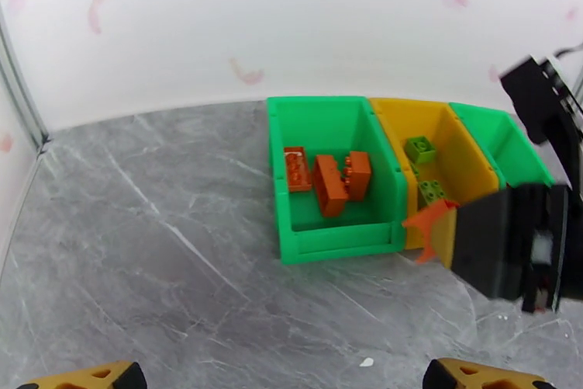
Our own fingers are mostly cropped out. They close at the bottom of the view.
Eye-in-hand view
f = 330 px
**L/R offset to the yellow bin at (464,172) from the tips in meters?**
right: 0.217

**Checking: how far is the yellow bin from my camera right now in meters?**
0.346

